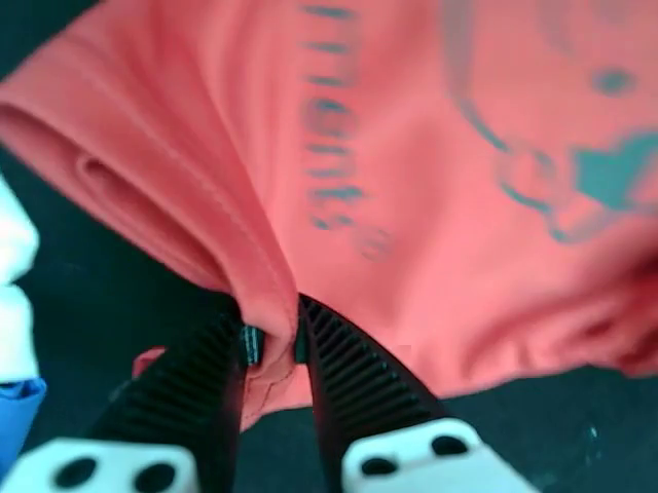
Question: Does the spot at pixel (361, 384) appear deeper in the image than the spot at pixel (349, 464)?
Answer: yes

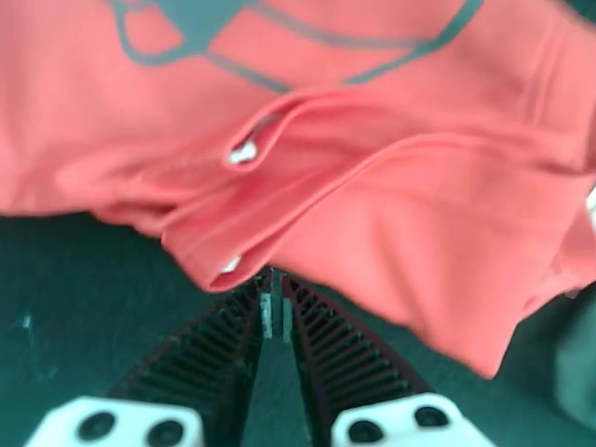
Question: Does the spot at pixel (309, 294) appear deeper in the image than the spot at pixel (396, 408)?
Answer: yes

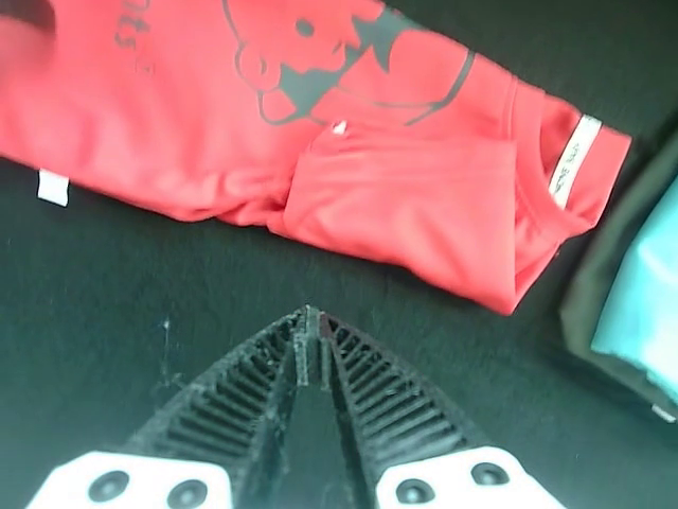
Question: Does the spot at pixel (142, 127) appear deeper in the image than the spot at pixel (606, 439)?
Answer: no

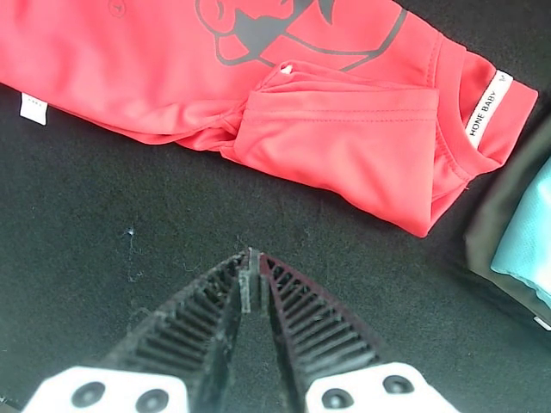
Question: Does the spot at pixel (25, 49) appear deeper in the image than the spot at pixel (72, 360)?
Answer: no

